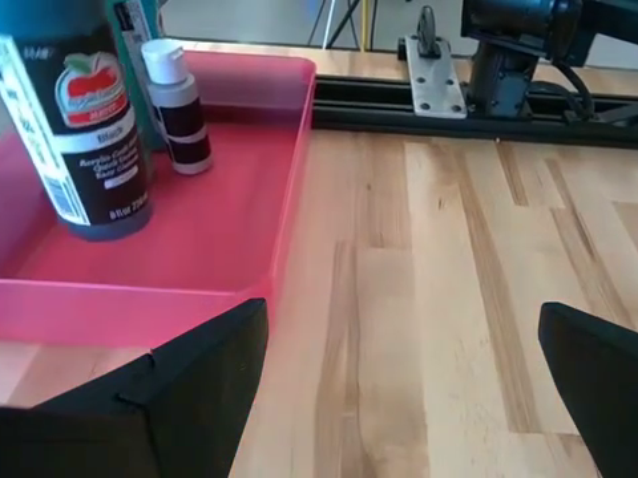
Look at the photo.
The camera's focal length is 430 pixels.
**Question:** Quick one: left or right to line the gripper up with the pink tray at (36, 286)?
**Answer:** left

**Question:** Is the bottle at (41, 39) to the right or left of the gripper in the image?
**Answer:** left

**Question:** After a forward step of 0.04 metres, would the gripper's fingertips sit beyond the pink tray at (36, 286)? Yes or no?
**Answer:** no

